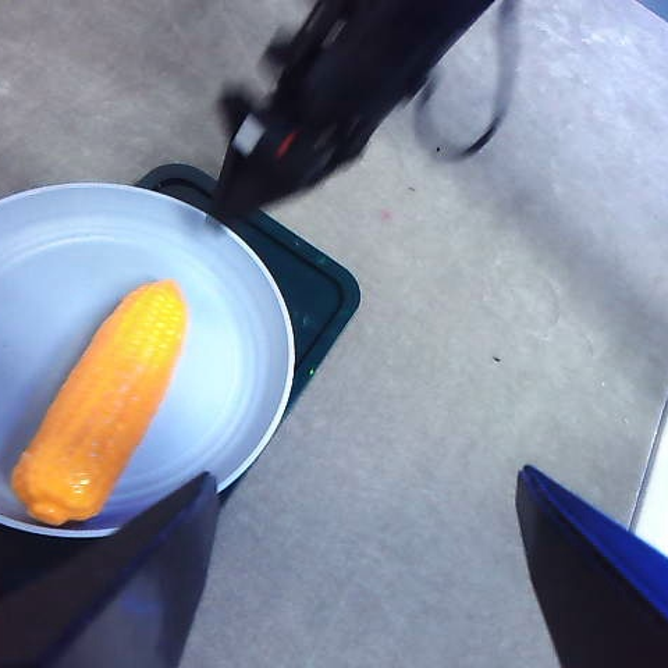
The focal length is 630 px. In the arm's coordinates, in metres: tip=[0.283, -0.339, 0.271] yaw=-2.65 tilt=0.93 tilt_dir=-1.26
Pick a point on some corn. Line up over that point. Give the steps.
Corn: at (95, 425)
Spot straight below the gripper: (257, 635)
Offset right in the image ≈ -0.090 m
Offset up in the image ≈ 0.082 m
Image right, in the arm's axes = (cos(yaw), sin(yaw)) = (cos(-2.65), sin(-2.65)) = (-0.882, -0.472)
Image up, in the arm's axes = (-sin(yaw), cos(yaw)) = (0.472, -0.882)
Move = offset right × image right + offset up × image up = -0.090 × (-0.882, -0.472) + 0.082 × (0.472, -0.882) = (0.118, -0.030) m
Target = tip + move = (0.283, -0.339) + (0.118, -0.030) = (0.401, -0.369) m
Distance to move = √(0.118² + (-0.030)²) = 0.122 m
Lined up to begin with (within 0.02 m)? 0.122 ≥ 0.02, so no
